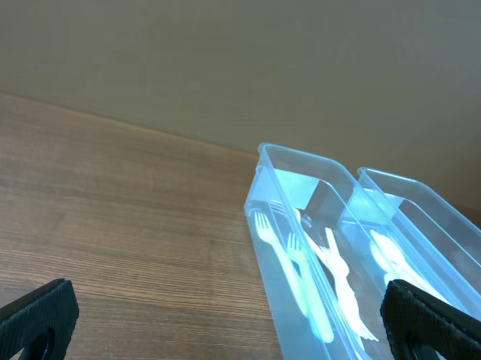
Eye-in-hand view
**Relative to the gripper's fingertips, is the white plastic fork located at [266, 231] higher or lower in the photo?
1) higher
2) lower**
1

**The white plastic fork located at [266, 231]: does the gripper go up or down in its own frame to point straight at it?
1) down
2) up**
1

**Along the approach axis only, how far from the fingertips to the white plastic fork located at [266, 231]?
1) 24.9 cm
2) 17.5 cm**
1

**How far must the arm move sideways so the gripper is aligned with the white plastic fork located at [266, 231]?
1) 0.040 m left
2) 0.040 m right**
2

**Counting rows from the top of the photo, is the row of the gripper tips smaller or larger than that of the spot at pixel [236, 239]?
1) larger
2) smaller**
1

